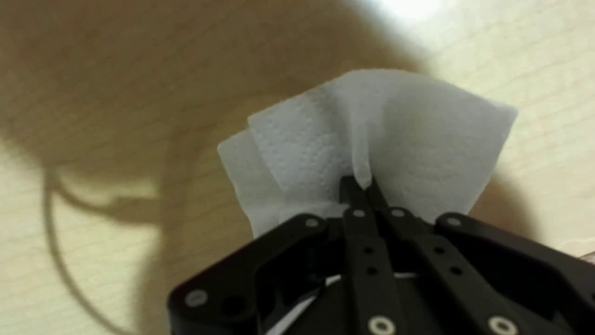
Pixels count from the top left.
1. What's the z-distance of the white tissue at (427, 149) from the camera? Give it in centimetres. No need to be exact.
17
2. For this image, determine the depth of the spot at (42, 261). Give it in centimetres. No need to be exact.
19
3. What's the distance from my viewpoint to the spot at (304, 96)? Give it in centimetres. No need to be exact.
16
4. Give me the range from the camera to the spot at (538, 47). Give it in centimetres. No need to be exact.
16
5. Who's farther from the camera here, the spot at (330, 102) or the spot at (85, 307)?
spot at (85, 307)
